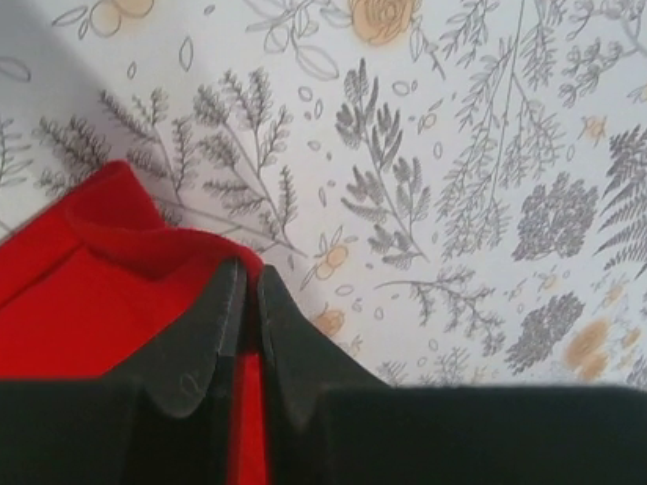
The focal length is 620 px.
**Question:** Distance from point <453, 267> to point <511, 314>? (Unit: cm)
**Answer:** The distance is about 7.5 centimetres.

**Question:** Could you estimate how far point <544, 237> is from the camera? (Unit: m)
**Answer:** Approximately 0.342 metres.

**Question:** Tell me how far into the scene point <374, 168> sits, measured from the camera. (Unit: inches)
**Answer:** Its depth is about 9.8 inches.

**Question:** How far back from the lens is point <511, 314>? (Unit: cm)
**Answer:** Point <511, 314> sits about 36.7 centimetres away.

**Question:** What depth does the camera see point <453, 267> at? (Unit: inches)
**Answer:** 12.3 inches.

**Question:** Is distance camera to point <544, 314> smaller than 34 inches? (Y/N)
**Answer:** Y.

